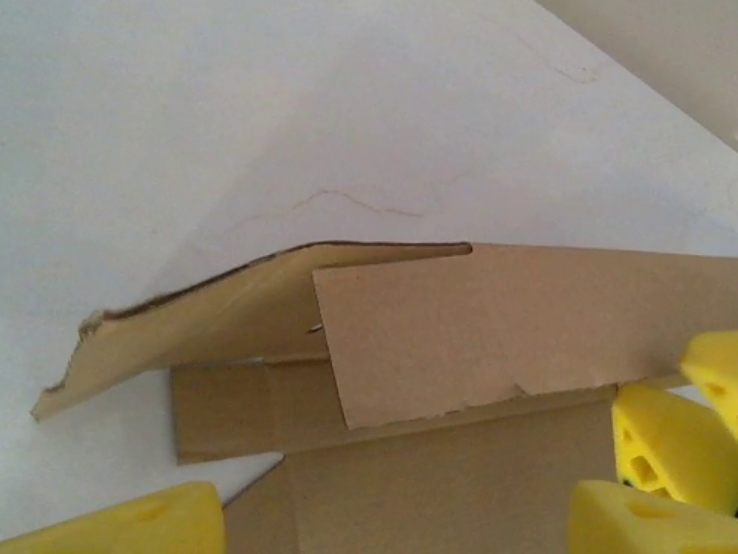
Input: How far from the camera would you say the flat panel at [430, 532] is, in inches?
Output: about 12.5 inches
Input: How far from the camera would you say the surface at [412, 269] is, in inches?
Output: about 6.7 inches
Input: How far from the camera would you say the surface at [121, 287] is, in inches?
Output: about 10.9 inches
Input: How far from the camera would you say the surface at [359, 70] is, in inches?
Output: about 15.8 inches
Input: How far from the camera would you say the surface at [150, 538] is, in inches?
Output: about 2.9 inches
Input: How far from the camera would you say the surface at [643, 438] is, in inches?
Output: about 8.2 inches
